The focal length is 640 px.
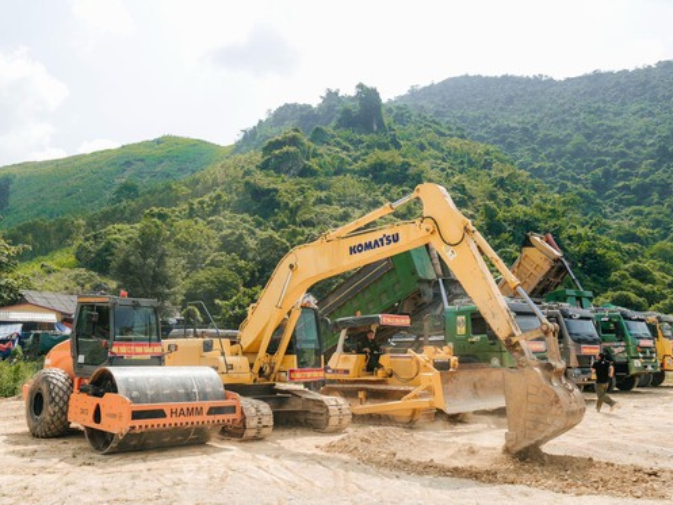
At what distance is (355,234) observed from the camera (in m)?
10.7

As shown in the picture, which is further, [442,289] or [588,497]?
[442,289]

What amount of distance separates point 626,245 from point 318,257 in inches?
2158

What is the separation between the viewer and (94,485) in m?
7.09

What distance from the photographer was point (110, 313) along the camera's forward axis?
10.3 meters

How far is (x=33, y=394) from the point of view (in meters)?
10.7

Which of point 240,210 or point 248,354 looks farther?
point 240,210

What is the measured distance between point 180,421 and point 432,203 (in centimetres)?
475

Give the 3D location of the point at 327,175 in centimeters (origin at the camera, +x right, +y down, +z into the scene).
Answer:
(-111, -899, 7499)

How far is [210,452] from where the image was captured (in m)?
9.04

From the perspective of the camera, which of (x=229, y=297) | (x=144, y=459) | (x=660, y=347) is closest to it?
(x=144, y=459)

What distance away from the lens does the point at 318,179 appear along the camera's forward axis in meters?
70.7

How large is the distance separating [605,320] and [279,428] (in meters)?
11.9

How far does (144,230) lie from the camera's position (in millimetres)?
38112

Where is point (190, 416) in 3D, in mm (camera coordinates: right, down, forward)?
(-2027, 2271, 8903)

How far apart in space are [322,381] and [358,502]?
19.2 feet

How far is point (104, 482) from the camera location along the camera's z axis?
7.24 m

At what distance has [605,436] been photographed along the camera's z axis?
10691 millimetres

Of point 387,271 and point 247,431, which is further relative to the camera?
point 387,271

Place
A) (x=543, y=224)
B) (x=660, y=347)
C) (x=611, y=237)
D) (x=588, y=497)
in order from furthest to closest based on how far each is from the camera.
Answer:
(x=611, y=237) → (x=543, y=224) → (x=660, y=347) → (x=588, y=497)

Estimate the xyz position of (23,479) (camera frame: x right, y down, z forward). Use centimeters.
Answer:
(-359, 261, 735)

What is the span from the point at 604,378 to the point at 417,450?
37.8ft

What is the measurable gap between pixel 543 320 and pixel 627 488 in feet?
6.69
